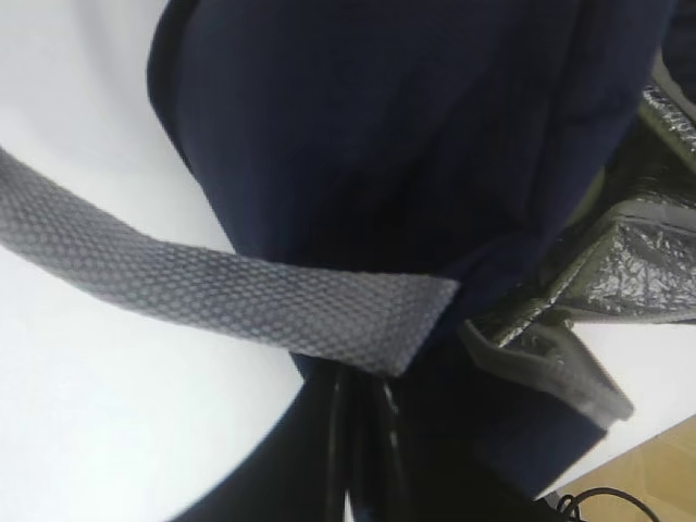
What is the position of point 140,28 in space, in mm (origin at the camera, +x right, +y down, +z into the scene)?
(-83, -86, 217)

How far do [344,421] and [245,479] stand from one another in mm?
21

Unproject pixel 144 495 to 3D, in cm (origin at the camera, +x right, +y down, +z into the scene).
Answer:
(-8.7, 10.8, 23.1)

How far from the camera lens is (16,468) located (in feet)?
0.700

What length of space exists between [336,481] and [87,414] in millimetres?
189

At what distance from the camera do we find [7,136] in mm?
204

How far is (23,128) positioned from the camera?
206 millimetres

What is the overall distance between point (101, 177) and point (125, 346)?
0.229ft

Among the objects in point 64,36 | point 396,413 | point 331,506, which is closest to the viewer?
point 331,506

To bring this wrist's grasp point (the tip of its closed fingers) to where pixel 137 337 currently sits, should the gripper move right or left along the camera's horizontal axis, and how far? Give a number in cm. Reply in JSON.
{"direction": "left", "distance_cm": 9.0}

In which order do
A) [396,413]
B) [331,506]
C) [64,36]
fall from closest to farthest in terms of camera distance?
[331,506], [396,413], [64,36]

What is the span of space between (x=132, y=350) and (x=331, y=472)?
0.584ft

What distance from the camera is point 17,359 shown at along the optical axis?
211 millimetres

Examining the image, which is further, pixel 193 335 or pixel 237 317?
pixel 193 335

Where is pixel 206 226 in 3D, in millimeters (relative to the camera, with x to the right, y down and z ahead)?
(-61, -7, 231)

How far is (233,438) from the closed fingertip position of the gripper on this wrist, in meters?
0.144

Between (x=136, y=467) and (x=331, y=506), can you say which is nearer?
(x=331, y=506)

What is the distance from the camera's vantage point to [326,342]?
0.105 m

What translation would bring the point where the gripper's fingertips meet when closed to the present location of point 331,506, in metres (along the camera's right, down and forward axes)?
(-0.004, -0.001, -0.058)

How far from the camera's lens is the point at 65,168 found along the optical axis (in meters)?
0.212

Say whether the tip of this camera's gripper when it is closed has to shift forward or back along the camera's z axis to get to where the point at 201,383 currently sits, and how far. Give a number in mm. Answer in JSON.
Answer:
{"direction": "forward", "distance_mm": 115}

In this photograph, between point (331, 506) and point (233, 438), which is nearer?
point (331, 506)

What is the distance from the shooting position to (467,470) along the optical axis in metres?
0.072

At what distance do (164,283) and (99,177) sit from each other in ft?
0.427

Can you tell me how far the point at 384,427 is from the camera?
0.083 m

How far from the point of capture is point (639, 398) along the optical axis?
326 millimetres

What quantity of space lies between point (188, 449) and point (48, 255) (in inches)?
6.14
